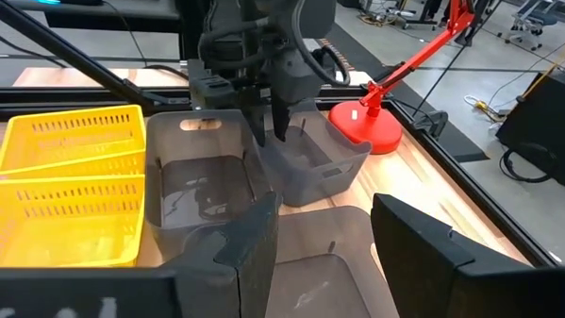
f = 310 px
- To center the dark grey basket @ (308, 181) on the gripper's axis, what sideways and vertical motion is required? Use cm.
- Go 0.1 cm right and 12.6 cm down.
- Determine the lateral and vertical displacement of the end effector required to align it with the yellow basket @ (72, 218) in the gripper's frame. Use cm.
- It's 28.3 cm left and 14.7 cm down.
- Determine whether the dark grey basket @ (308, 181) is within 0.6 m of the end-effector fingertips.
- Yes
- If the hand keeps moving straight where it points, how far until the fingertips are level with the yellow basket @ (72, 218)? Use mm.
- Estimated 214 mm.
